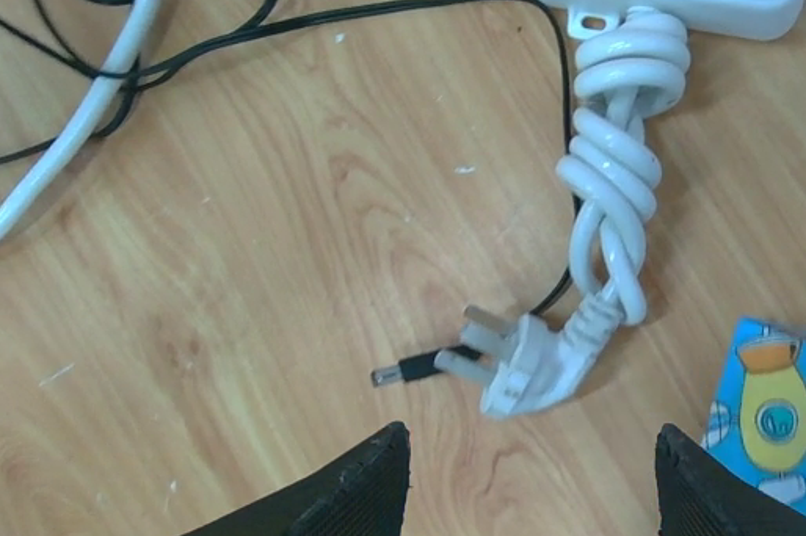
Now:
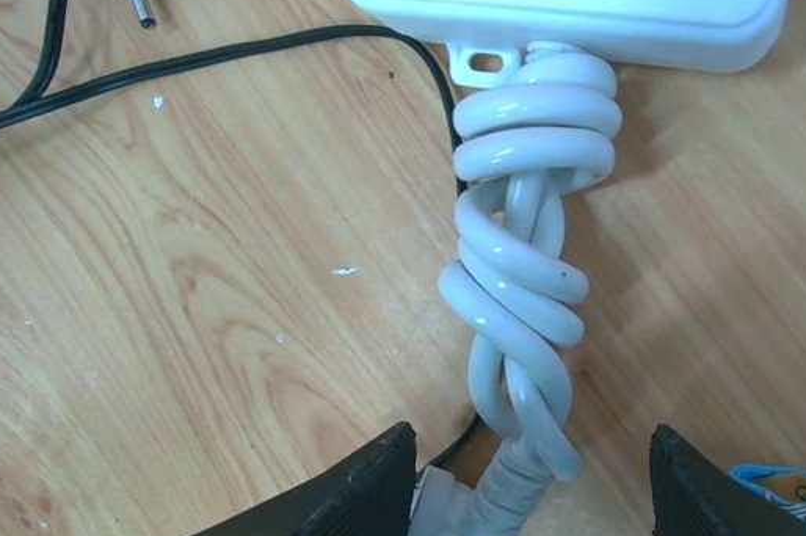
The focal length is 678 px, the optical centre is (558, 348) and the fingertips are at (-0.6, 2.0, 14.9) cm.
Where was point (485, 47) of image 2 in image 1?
[594, 12]
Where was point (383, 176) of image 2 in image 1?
[503, 101]
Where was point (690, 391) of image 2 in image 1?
[716, 271]
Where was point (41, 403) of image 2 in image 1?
[205, 264]
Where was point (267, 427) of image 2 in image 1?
[386, 288]
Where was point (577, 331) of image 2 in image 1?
[653, 207]
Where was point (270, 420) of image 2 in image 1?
[390, 283]
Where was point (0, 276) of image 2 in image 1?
[191, 163]
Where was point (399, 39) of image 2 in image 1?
[529, 3]
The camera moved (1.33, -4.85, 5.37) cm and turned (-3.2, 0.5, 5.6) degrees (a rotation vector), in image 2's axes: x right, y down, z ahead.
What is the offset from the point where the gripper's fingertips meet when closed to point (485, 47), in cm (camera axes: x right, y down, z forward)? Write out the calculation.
Same point in image 1: (594, 12)
Lens distortion: small
Corrected for the turn = (594, 12) rotated by (3.2, -0.5, -5.6) degrees = (553, -38)
Shift in y = -38 - 47 = -85 px
Pixels from centre = -38 - 348 = -386 px
Depth = (focal length · move down - pixels from centre · move ahead) / shift = (678 · (-4.85) - (-386) · 5.37) / (-85) = (-3288.3 - (-2072.82)) / (-85) = -1215.48 / (-85) = 14.3 cm
Right of the camera = (x - centre x) · depth / focal length = (485 - 558) · 14.3 / 678 = -1.5 cm
Down from the camera = (y - centre y) · depth / focal length = (47 - 348) · 14.3 / 678 = -6.3 cm
From the fingertips = (right, down, depth) - fingertips = (-1.5, -6.3, 14.3) - (-0.6, 2.0, 14.9) = (-0.9, -8.3, -0.6) cm
If I closed now, would that point be between the fingertips? no
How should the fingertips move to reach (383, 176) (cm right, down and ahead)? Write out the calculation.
Same point in image 1: (503, 101)
Lens distortion: small
Corrected for the turn = (503, 101) rotated by (3.2, -0.5, -5.6) degrees = (469, 64)
Shift in y = 64 - 176 = -112 px
Pixels from centre = 64 - 348 = -284 px
Depth = (focal length · move down - pixels from centre · move ahead) / shift = (678 · (-4.85) - (-284) · 5.37) / (-112) = (-3288.3 - (-1525.08)) / (-112) = -1763.22 / (-112) = 15.7 cm
Right of the camera = (x - centre x) · depth / focal length = (383 - 558) · 15.7 / 678 = -4.1 cm
Down from the camera = (y - centre y) · depth / focal length = (176 - 348) · 15.7 / 678 = -4.0 cm
From the fingertips = (right, down, depth) - fingertips = (-4.1, -4.0, 15.7) - (-0.6, 2.0, 14.9) = (-3.5, -6.0, 0.8) cm
If I closed now, would that point be between the fingertips? no
